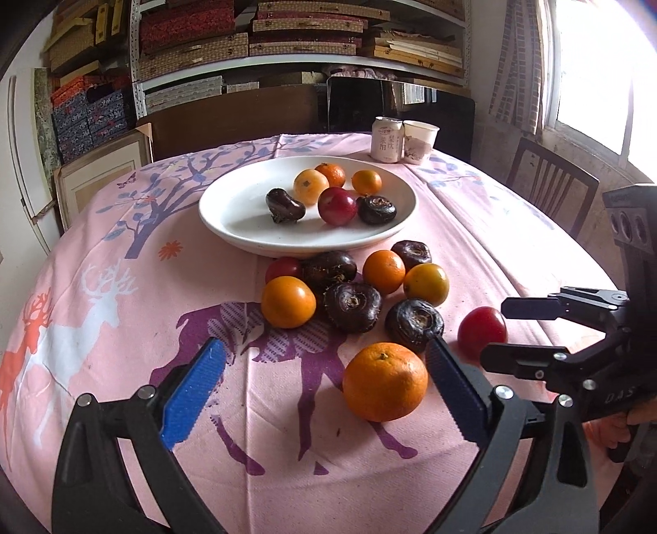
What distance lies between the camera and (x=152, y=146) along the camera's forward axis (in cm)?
87.4

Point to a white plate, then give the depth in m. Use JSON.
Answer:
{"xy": [230, 213], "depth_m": 0.284}

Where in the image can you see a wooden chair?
(550, 184)

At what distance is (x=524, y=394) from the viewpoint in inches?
4.87

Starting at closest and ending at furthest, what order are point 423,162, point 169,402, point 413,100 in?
point 169,402 < point 423,162 < point 413,100

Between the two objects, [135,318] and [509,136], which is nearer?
[135,318]

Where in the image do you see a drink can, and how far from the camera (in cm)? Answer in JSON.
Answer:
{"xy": [386, 139], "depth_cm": 43.3}

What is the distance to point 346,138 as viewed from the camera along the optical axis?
587 mm

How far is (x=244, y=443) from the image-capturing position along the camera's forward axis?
0.382 ft

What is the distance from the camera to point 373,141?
45.5cm

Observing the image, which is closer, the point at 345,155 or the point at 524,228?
the point at 524,228

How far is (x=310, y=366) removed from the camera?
0.525ft

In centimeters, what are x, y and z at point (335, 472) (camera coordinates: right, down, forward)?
(0.6, 11.0, 10.5)

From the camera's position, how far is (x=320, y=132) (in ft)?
3.707

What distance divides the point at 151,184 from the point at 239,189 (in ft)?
0.845

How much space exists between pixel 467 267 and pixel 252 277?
8.43 inches

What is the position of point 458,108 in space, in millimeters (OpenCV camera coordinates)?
(802, -976, 1135)

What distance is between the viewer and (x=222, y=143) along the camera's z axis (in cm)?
102.0

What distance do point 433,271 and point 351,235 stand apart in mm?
100

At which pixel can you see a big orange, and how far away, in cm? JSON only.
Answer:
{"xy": [385, 381], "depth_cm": 11.3}

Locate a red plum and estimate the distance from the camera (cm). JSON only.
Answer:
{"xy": [483, 332], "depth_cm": 14.2}

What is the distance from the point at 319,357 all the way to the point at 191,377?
101 millimetres

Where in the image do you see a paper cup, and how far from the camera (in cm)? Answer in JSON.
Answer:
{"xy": [420, 135], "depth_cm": 41.5}
